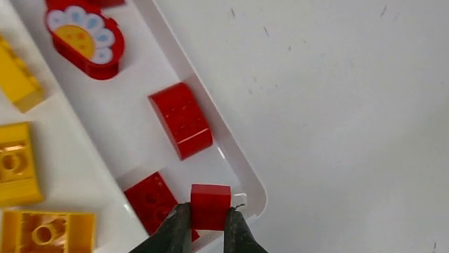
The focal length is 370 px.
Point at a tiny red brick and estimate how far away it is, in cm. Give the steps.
Location: (210, 200)
Edges: (211, 185), (211, 229)
Apparent span = 229 - 185 = 44 px
Actual span ~ 1.8 cm
Depth = focal length * actual span / apparent span = 370 * 1.8 / 44 = 15.1 cm
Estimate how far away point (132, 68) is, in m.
0.314
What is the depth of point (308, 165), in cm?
35.8
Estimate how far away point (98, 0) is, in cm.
29.4
